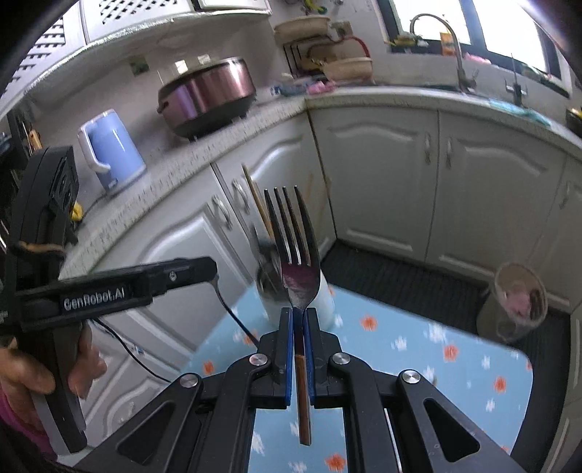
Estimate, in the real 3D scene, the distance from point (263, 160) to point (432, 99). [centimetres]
52.9cm
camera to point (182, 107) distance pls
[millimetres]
488mm
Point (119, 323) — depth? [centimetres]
38.9cm
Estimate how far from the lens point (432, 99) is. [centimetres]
40.4cm
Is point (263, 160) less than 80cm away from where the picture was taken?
yep
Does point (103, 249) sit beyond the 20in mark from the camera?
nope
